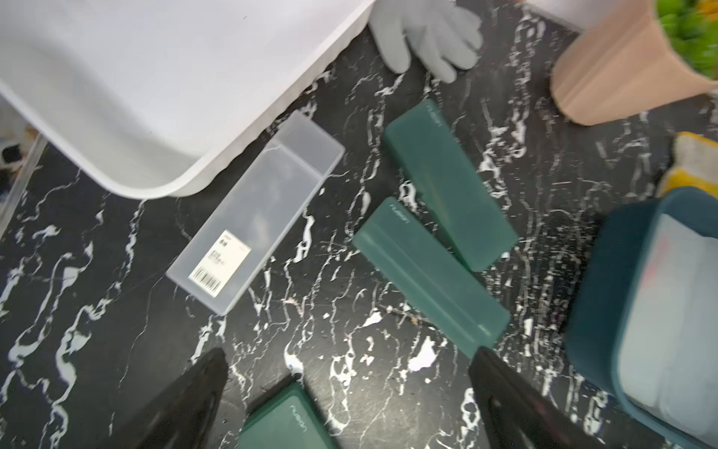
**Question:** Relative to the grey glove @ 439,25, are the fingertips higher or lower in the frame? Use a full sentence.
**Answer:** In the frame, the fingertips appear lower than the grey glove @ 439,25.

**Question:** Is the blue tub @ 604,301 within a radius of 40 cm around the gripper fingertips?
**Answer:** Yes.

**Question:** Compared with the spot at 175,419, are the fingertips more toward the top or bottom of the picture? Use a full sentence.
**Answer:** The fingertips are closer to the top edge than the spot at 175,419.

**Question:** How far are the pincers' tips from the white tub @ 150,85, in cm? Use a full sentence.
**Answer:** The gap between the jaw tips and the white tub @ 150,85 is about 34.9 cm.

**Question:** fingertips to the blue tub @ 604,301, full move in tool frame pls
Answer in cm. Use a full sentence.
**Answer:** In the gripper's own frame, the offset from the fingertips to the blue tub @ 604,301 is 28.8 cm right, 11.8 cm down and 15.0 cm forward.

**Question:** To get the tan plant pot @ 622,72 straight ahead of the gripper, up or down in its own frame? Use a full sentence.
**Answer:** In the tool frame, the vertical direction toward the tan plant pot @ 622,72 is up.

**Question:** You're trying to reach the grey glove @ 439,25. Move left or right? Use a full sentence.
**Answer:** To line up with the grey glove @ 439,25, the gripper must shift right.

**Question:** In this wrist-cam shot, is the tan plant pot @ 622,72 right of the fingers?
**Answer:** Yes.

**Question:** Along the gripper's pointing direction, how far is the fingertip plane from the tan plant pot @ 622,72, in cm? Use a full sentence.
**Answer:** The remaining forward travel before the fingers are even with the tan plant pot @ 622,72 is 23.7 cm.

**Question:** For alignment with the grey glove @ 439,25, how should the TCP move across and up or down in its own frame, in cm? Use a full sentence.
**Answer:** To line the gripper up with the grey glove @ 439,25 in its own frame, it should move 11.4 cm right and 15.0 cm up.

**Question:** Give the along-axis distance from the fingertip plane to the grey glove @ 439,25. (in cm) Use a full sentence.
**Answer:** Along where the gripper points, the separation between its tips and the grey glove @ 439,25 is 32.6 cm.

